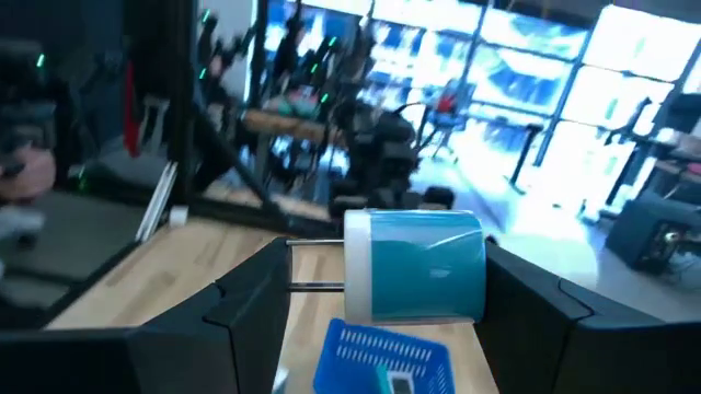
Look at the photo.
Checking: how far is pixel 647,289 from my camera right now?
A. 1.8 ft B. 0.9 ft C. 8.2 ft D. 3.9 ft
C
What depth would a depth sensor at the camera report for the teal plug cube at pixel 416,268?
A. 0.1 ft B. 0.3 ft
B
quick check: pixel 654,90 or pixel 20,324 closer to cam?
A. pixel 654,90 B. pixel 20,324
B
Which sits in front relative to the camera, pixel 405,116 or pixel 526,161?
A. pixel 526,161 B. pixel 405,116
B
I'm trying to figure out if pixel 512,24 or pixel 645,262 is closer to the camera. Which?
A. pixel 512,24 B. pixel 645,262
B
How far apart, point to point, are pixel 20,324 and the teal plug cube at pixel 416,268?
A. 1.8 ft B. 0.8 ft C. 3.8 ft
A
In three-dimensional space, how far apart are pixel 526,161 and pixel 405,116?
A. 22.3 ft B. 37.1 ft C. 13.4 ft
C
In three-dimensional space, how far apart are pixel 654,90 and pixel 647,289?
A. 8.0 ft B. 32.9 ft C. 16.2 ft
A
